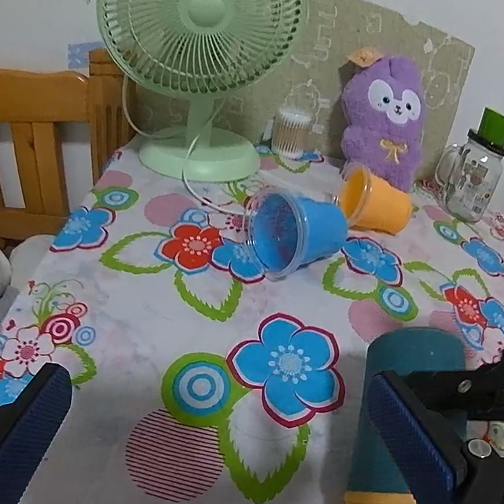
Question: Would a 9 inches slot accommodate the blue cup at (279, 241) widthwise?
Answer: Yes

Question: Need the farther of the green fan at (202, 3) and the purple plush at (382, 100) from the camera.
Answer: The purple plush

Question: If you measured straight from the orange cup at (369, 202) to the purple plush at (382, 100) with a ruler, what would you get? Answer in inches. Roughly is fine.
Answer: 8 inches

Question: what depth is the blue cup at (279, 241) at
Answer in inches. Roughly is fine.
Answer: 13 inches

